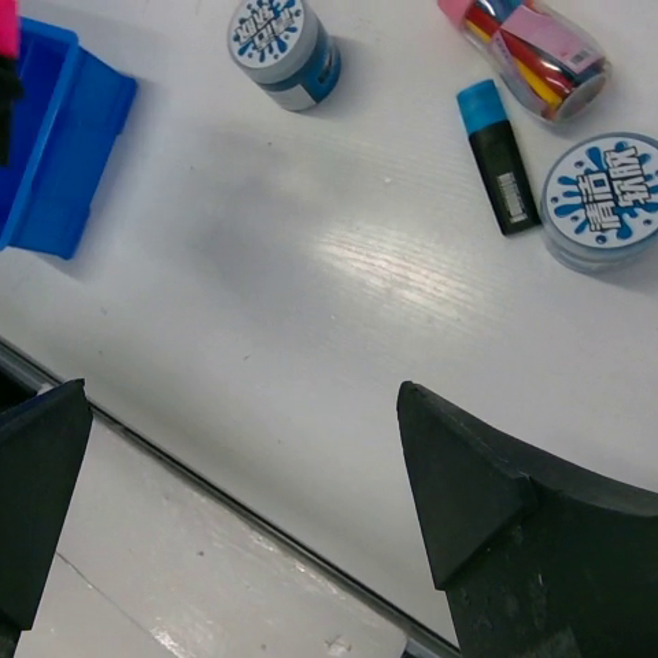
The pink capsule case at column 528, row 39 is how far from the blue-capped highlighter at column 498, row 154? roughly 2.7 inches
Checking: how far is the pink capsule case from my camera right now? roughly 12.7 inches
